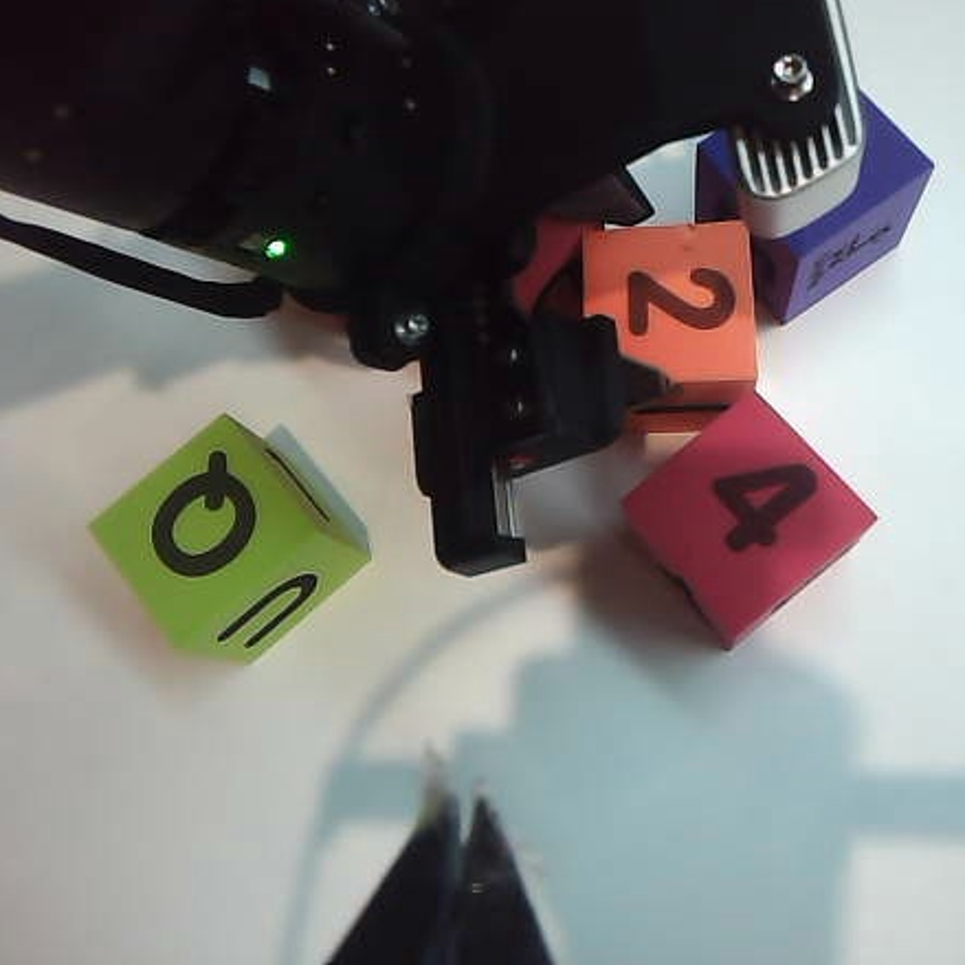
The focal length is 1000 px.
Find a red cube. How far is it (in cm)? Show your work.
Location: (746, 513)
Edge pixels: (676, 574), (816, 454)
Span in the image = √((816 - 676)² + (574 - 454)²) = 184 px
Real span ≈ 5.2 cm
Depth = focal length × real span / span in the image = 1000 × 5.2 / 184 = 28.3 cm
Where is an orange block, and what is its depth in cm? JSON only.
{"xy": [671, 284], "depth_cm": 29.6}
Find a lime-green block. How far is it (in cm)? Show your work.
Location: (227, 546)
Edge pixels: (160, 464), (295, 623)
Span in the image = √((295 - 160)² + (623 - 464)²) = 209 px
Real span ≈ 6.6 cm
Depth = focal length × real span / span in the image = 1000 × 6.6 / 209 = 31.6 cm
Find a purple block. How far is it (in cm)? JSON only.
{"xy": [799, 267], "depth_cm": 30.1}
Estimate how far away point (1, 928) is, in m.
0.314
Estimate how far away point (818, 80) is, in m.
0.169
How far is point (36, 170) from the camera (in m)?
0.156
